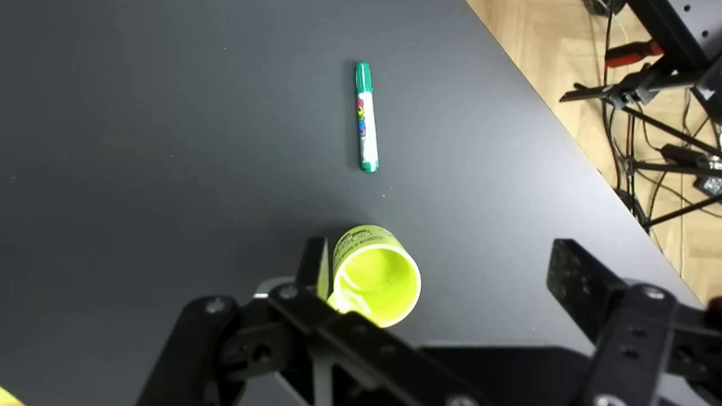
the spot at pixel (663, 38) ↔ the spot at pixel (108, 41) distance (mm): 560
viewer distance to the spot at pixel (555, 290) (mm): 156
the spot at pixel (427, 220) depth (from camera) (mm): 499
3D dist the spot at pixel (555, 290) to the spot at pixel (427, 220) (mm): 343
